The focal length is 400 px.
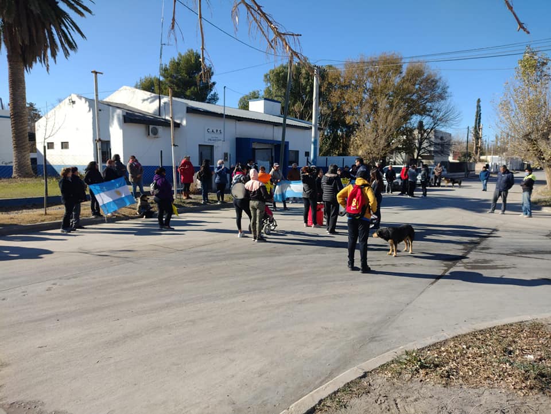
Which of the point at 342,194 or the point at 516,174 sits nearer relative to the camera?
the point at 342,194

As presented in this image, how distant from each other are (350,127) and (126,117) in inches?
1309

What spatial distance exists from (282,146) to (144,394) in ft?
57.3

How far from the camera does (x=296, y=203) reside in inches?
714

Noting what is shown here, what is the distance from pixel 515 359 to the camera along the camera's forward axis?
3.78 metres

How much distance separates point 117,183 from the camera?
1274 cm

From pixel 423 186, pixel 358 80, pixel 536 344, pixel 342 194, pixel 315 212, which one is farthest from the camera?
pixel 358 80

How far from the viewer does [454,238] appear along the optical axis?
35.6 feet

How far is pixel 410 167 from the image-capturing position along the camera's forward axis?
953 inches

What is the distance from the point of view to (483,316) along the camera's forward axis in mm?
5172

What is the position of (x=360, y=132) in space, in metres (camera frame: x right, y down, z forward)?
(8.46, -7.40, 40.03)

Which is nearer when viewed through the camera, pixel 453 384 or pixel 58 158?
pixel 453 384

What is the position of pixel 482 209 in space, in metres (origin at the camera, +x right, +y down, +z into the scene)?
(8.80, 0.12, 17.00)

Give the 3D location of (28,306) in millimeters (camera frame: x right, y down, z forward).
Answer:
(-3290, 1333, 5348)

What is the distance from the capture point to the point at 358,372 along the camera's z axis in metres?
3.59

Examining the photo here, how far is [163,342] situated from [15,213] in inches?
421

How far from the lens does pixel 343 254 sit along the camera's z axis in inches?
340

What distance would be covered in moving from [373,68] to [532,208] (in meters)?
30.8

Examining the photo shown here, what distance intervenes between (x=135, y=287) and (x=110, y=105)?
18.2 meters

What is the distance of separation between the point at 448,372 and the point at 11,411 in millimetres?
3654

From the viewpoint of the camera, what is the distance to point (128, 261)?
7.73 meters

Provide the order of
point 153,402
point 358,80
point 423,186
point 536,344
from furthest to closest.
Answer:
point 358,80
point 423,186
point 536,344
point 153,402

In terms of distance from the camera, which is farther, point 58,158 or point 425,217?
point 58,158
